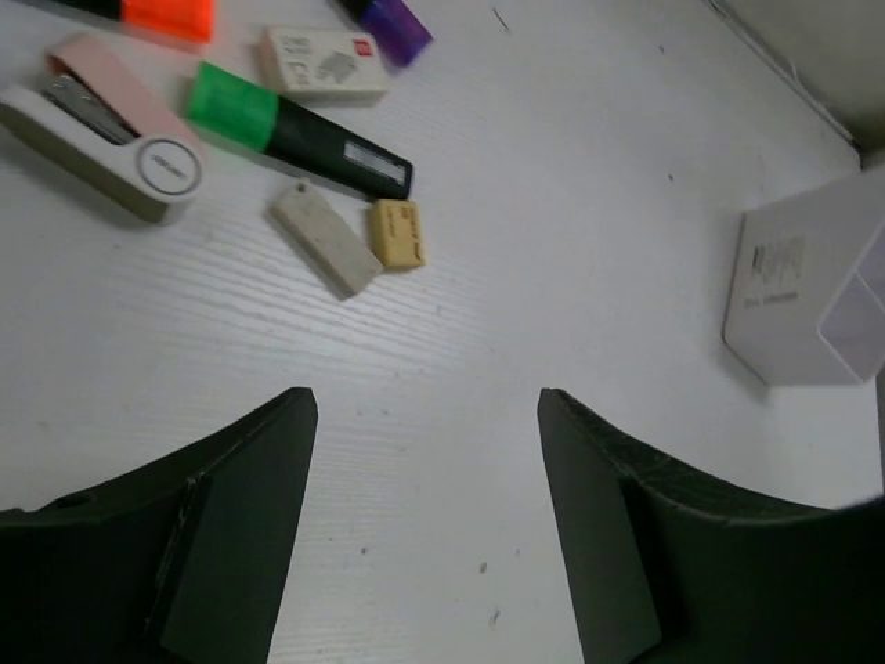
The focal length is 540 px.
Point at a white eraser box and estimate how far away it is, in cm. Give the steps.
Pixel: (321, 62)
Edge pixels: (260, 62), (382, 62)
Size in the image = 382 − 260 = 122 px
Actual size ≈ 5.8 cm
Distance from the camera = focal length × actual size ÷ size in the image = 540 × 5.8 ÷ 122 = 25.7 cm
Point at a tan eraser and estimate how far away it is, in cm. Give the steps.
Pixel: (397, 233)
Edge pixels: (390, 200), (400, 269)
Size in the image = √((400 − 390)² + (269 − 200)²) = 70 px
Actual size ≈ 3.4 cm
Distance from the camera = focal length × actual size ÷ size in the image = 540 × 3.4 ÷ 70 = 26.2 cm
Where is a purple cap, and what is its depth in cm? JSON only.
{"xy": [394, 25], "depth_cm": 27.0}
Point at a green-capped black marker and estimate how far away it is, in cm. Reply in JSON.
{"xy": [297, 132], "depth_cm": 23.4}
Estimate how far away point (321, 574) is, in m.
0.23
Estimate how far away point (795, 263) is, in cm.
41.9
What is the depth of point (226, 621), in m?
0.09
